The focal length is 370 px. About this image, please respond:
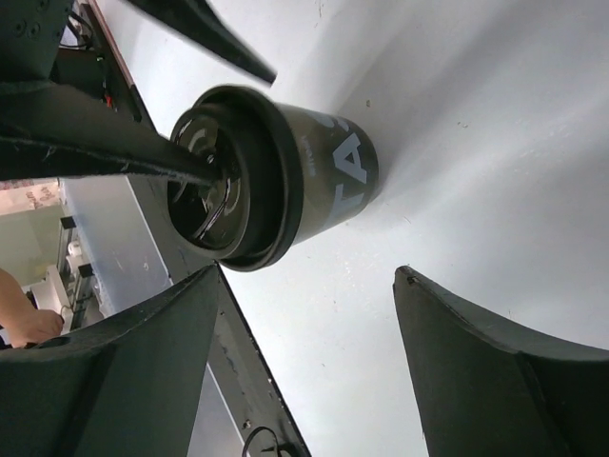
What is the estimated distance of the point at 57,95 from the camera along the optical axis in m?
0.135

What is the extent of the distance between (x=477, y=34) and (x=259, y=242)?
14.1cm

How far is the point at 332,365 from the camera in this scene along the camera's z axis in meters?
0.303

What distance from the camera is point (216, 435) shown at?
20.02 inches

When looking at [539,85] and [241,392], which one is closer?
[539,85]

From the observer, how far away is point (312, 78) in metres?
0.251

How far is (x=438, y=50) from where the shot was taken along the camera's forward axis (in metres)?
0.188

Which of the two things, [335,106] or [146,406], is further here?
[335,106]

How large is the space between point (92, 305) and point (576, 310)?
0.973 metres

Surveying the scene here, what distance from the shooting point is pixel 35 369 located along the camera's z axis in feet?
0.168

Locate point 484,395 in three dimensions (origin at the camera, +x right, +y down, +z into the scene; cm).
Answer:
(3.5, 3.3, 7.4)

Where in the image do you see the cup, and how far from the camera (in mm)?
[334, 171], 184 mm

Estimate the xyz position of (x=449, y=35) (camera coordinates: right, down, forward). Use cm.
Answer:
(7.0, -9.7, 18.2)

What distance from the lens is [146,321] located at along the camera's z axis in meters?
0.089

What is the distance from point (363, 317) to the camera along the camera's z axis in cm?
26.7

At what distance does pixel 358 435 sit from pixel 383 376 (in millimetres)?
72

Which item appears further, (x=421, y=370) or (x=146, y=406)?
(x=421, y=370)
